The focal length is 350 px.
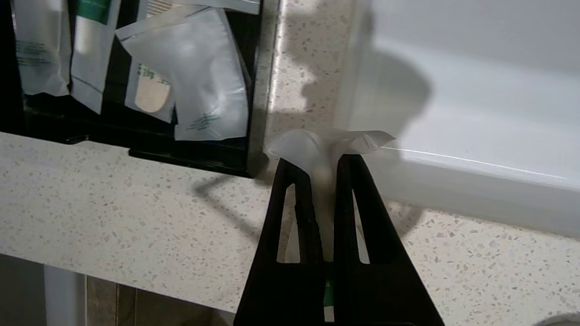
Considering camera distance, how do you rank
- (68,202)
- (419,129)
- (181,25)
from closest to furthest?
(181,25)
(68,202)
(419,129)

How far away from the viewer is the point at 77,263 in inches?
12.52

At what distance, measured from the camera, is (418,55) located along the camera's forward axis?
0.348 m

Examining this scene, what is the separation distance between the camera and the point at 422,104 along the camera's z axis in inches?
14.16

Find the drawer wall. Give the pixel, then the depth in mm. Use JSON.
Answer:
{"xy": [264, 56], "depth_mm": 238}

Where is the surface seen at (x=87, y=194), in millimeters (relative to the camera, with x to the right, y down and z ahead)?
(-174, 27, 299)

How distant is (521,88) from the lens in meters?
0.346

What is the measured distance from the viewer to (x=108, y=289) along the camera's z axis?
64.4cm

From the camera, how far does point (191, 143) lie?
247 mm

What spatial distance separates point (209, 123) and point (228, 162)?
0.095 feet

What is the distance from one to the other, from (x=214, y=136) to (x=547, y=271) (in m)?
0.255

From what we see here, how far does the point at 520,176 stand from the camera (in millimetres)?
350

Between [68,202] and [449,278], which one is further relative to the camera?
[68,202]

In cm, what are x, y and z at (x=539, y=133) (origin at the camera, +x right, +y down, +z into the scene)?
(25.1, -2.9, 34.8)

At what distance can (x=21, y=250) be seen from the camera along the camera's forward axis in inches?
12.81

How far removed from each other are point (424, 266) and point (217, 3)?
9.32 inches

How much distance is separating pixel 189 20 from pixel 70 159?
0.164 metres

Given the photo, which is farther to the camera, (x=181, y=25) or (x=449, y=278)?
(x=449, y=278)
